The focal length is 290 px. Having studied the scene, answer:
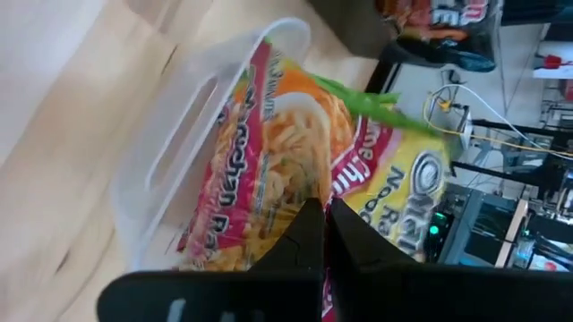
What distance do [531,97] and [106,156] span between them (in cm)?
379.6

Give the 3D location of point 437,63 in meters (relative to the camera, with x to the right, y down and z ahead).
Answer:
(0.126, -0.086, 0.247)

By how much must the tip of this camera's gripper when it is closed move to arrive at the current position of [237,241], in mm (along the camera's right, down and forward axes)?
(-31, 12, 1)

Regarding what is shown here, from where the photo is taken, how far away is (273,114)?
0.117 m

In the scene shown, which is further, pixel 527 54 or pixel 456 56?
pixel 527 54

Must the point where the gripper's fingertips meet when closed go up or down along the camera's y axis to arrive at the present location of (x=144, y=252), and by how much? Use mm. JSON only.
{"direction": "down", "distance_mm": 40}

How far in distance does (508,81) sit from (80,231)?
3448mm

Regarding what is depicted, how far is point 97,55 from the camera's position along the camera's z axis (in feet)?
0.474

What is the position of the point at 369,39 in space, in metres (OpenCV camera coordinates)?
(0.069, -0.109, 0.254)

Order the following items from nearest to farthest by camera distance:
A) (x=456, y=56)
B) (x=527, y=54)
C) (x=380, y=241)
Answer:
(x=380, y=241) < (x=456, y=56) < (x=527, y=54)

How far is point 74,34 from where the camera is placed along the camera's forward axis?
0.446ft

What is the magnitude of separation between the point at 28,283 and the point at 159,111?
0.113 meters

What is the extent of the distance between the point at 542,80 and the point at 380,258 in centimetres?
386.1

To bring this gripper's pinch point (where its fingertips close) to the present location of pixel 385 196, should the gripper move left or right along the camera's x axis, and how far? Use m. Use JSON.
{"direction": "right", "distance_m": 0.028}

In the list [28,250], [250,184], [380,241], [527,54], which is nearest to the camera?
[380,241]

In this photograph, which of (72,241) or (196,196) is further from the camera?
(196,196)

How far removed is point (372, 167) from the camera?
0.392 feet

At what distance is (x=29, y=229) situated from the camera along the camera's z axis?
14.3 cm

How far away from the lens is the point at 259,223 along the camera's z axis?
0.362 ft

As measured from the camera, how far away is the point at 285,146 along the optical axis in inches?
4.47

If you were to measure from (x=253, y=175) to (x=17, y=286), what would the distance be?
0.142 m

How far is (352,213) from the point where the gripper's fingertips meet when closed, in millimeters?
21

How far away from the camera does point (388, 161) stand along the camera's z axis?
0.398 feet

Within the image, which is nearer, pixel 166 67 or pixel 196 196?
pixel 166 67

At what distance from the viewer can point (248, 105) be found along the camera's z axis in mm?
121

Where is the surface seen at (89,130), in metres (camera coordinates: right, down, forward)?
(-0.106, -0.017, 0.151)

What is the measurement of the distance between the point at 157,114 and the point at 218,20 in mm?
71
